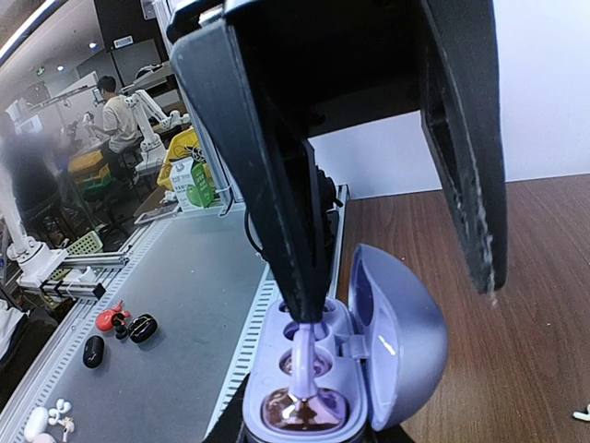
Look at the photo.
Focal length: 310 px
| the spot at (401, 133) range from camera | 59.8 cm |
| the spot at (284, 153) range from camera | 10.4 cm |
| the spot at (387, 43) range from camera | 8.4 cm |
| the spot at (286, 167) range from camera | 10.1 cm |
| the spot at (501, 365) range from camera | 27.7 cm |
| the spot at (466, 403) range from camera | 25.6 cm |
